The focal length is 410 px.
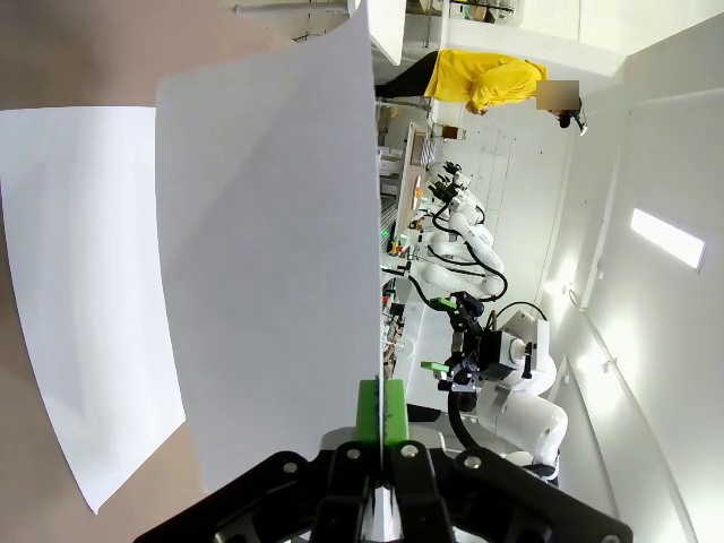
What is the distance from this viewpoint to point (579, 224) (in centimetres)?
361.0

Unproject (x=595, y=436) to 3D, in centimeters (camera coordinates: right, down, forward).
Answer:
(163.7, 104.9, 248.9)

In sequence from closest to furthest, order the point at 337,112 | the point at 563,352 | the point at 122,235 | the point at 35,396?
1. the point at 337,112
2. the point at 35,396
3. the point at 122,235
4. the point at 563,352

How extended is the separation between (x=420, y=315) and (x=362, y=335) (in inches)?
100.42

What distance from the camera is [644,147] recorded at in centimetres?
221.1

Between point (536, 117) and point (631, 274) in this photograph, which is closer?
point (631, 274)

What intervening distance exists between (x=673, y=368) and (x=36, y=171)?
2381mm

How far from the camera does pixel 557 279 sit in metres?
4.20

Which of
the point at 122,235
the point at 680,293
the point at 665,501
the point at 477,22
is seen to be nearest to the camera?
the point at 122,235

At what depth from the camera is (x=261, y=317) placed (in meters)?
0.17

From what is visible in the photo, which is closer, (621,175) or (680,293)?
(680,293)

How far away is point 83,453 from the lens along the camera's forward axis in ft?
0.76

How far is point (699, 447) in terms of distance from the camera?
1.28m

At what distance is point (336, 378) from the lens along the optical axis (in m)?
0.17

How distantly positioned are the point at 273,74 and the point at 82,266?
17.8 centimetres

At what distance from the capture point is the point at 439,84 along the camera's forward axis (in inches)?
83.60

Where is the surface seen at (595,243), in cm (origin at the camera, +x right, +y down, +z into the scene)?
(195.4, -39.9, 311.3)

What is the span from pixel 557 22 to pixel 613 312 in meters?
2.78

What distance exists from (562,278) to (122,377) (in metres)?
4.38

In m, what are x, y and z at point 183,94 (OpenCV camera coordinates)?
(-0.086, -0.091, 0.162)

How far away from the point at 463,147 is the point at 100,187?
480.4cm

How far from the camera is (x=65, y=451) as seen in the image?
0.21 meters

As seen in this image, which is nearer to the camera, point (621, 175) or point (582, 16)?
point (621, 175)
